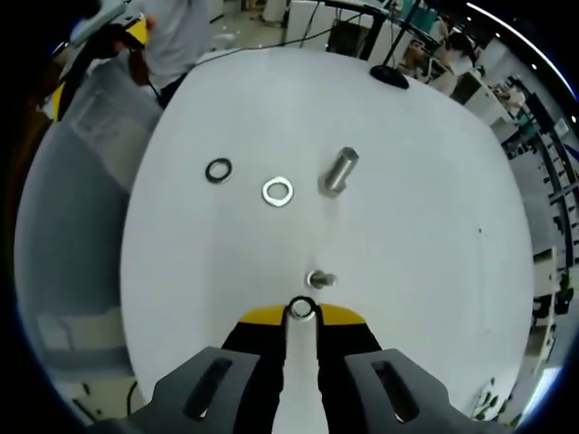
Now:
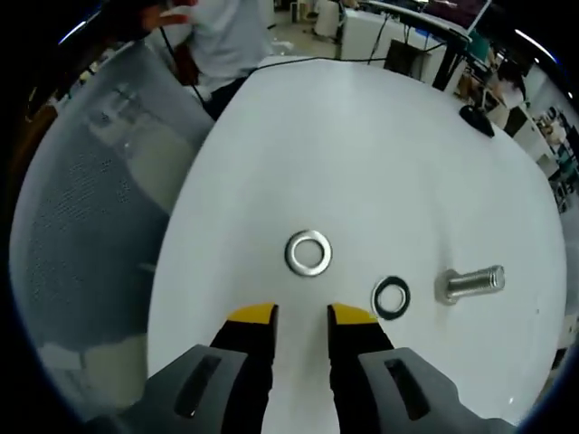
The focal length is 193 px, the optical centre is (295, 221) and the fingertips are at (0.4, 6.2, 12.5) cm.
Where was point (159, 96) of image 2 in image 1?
[124, 97]
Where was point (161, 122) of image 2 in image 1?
[127, 115]
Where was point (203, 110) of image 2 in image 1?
[156, 103]
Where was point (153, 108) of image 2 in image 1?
[120, 107]
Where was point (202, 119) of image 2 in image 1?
[156, 110]
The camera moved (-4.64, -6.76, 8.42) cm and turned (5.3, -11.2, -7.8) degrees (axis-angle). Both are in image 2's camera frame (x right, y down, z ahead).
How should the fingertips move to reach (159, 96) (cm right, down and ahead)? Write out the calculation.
Same point in image 1: (124, 97)
Lens distortion: too large to triangulate
Estimated depth ≈ 14.0 cm
Right of the camera ≈ -15.3 cm
Down from the camera ≈ -14.1 cm
From the fingertips = (right, down, depth) - fingertips = (-15.3, -14.1, 14.0) - (0.4, 6.2, 12.5) = (-15.7, -20.3, 1.5) cm
Would the fingertips close on that exact spot? no
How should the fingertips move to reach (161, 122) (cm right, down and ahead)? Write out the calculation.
Same point in image 1: (127, 115)
Lens distortion: too large to triangulate
Estimated depth ≈ 15.7 cm
Right of the camera ≈ -15.2 cm
Down from the camera ≈ -11.2 cm
From the fingertips = (right, down, depth) - fingertips = (-15.2, -11.2, 15.7) - (0.4, 6.2, 12.5) = (-15.6, -17.4, 3.2) cm
Would the fingertips close on that exact spot? no
